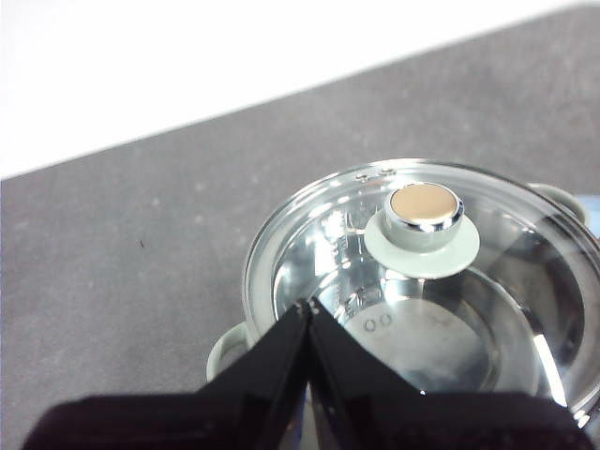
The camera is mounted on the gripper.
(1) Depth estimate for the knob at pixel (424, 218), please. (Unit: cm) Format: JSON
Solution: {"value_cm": 24.3}
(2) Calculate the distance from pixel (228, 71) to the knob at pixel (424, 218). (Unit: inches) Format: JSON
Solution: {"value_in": 23.1}
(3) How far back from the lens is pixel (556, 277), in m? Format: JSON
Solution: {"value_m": 0.300}
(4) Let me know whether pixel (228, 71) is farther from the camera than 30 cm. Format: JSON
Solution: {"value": true}
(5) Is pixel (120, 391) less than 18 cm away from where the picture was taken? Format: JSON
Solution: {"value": false}
